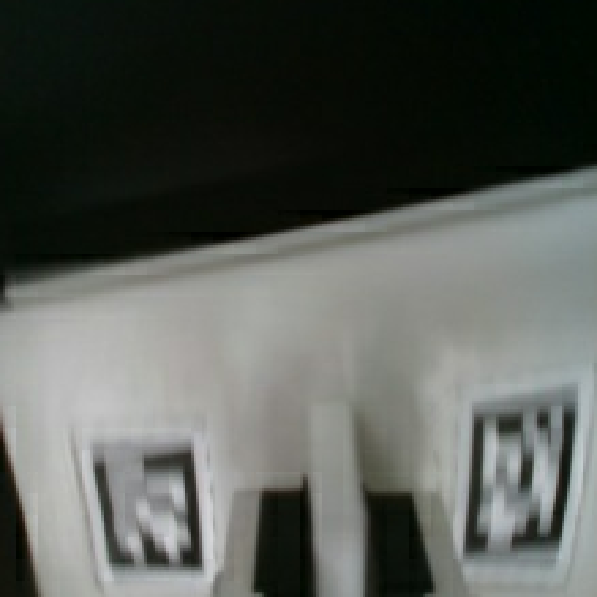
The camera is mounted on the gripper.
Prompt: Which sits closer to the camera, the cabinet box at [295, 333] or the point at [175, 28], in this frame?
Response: The point at [175, 28].

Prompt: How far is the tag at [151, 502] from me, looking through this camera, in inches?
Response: 4.5 inches.

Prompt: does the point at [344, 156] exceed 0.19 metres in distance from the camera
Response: No.

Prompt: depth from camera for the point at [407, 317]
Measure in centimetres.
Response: 10.2 centimetres.

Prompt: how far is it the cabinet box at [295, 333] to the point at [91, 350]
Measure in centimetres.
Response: 5.0 centimetres.

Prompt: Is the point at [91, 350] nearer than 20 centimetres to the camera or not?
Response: Yes.

